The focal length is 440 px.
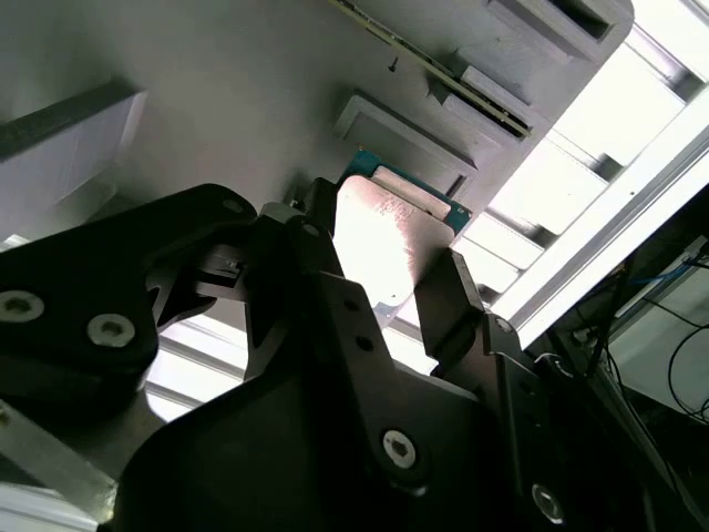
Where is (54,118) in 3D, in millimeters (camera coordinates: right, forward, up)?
(-87, 127, 42)

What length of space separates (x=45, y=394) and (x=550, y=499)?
0.077 meters

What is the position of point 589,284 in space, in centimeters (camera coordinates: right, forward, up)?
(11.9, 21.8, -1.1)

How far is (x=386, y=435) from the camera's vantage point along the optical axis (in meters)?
0.066

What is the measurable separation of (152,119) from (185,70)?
0.96 inches

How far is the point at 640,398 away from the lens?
1401 millimetres

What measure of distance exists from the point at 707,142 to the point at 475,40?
0.111 m

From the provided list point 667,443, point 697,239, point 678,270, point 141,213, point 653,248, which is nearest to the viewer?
point 141,213

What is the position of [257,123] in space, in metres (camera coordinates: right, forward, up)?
(-0.037, 0.172, 0.054)

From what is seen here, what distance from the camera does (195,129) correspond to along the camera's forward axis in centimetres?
17.3

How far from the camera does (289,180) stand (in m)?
0.184

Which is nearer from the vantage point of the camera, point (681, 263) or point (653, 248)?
point (681, 263)

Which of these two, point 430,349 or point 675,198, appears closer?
point 430,349

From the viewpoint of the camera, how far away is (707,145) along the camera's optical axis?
181 mm

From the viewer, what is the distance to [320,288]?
91mm

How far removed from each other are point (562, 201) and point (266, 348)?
0.511ft

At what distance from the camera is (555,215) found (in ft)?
0.655

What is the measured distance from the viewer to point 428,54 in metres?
0.157

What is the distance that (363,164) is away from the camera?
14.0 cm

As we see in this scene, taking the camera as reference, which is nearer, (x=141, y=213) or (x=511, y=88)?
(x=141, y=213)

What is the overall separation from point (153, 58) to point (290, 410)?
146 millimetres

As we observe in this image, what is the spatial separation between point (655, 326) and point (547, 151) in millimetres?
1217

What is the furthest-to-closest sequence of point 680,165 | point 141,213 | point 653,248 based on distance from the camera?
1. point 653,248
2. point 680,165
3. point 141,213
